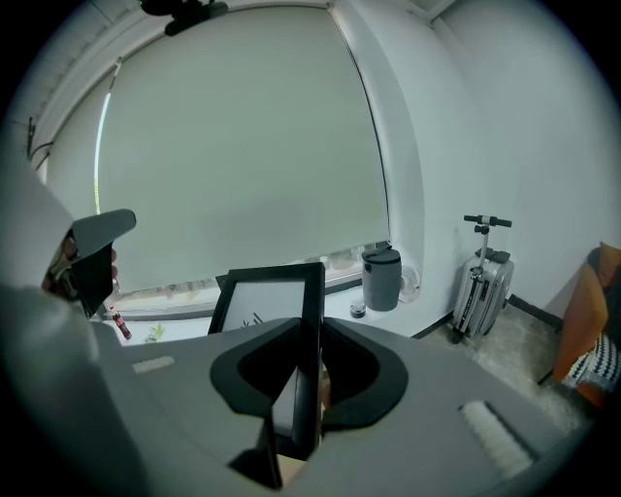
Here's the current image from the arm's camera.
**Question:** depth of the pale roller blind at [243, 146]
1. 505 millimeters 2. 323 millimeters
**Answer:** 1.

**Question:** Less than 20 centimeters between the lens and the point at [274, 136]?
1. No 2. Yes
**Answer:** 1.

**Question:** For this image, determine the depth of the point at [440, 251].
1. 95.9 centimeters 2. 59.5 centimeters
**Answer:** 2.

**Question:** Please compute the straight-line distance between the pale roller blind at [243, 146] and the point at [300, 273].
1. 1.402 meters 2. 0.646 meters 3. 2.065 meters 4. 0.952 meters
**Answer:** 2.

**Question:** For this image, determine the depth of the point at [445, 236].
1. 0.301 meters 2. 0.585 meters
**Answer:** 2.

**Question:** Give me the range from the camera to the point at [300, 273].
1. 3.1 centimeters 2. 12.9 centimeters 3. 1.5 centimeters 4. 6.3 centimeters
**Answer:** 2.

